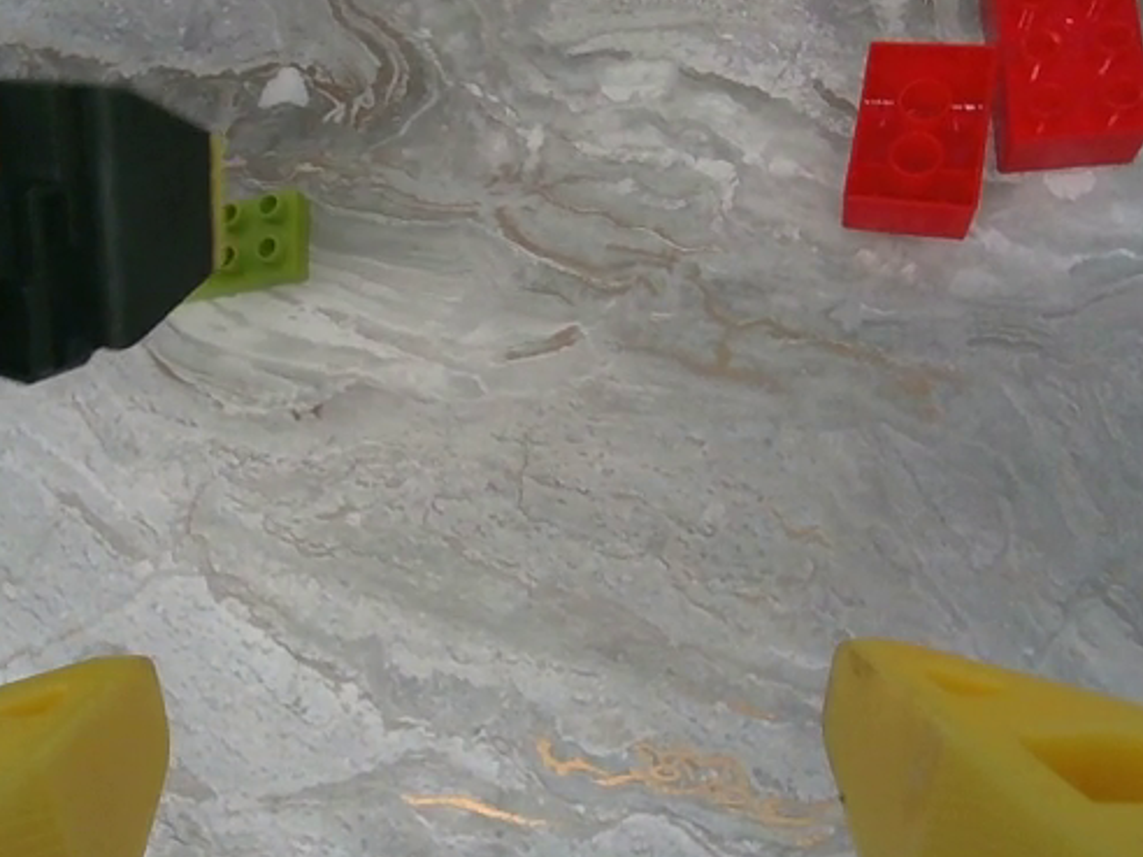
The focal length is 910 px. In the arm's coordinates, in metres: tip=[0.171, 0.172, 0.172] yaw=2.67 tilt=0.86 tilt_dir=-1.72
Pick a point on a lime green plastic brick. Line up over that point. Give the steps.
Lime green plastic brick: at (266, 231)
Spot straight below the gripper: (708, 684)
Error right in the image ≈ -0.130 m
Error up in the image ≈ 0.147 m
Image right, in the arm's axes = (cos(yaw), sin(yaw)) = (cos(2.67), sin(2.67)) = (-0.891, 0.454)
Image up, in the arm's axes = (-sin(yaw), cos(yaw)) = (-0.454, -0.891)
Move = error right * image right + error up * image up = -0.130 * (-0.891, 0.454) + 0.147 * (-0.454, -0.891) = (0.049, -0.190) m
New position = tip + move = (0.171, 0.172) + (0.049, -0.190) = (0.220, -0.018) m
Distance to move = sqrt(0.049^2 + (-0.190)^2) = 0.196 m
Lined up before moving (within 0.02 m)? 0.196 >= 0.02, so no
